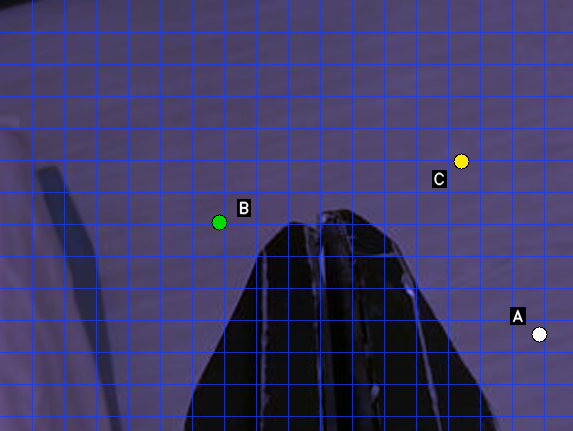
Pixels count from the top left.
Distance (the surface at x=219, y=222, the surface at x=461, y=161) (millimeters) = 338
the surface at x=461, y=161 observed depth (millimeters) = 1081
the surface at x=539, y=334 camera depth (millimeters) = 935
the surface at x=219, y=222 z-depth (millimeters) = 1033
